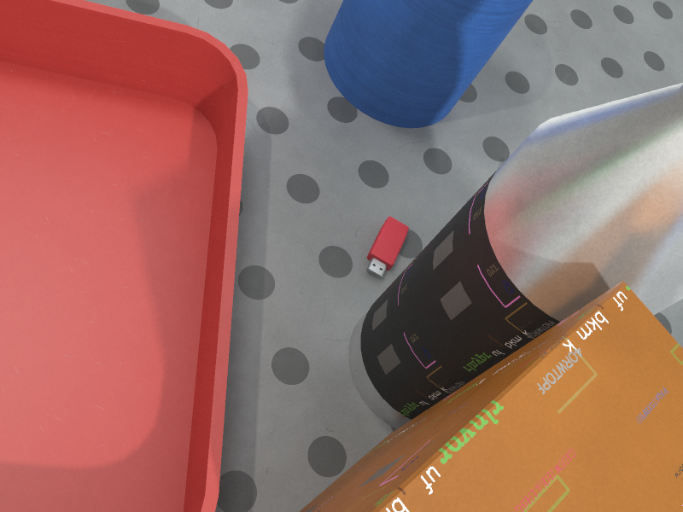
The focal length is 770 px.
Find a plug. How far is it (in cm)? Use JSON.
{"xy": [386, 247], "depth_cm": 35.4}
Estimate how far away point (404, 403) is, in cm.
30.1
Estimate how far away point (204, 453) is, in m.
0.252
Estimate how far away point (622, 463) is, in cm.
16.5
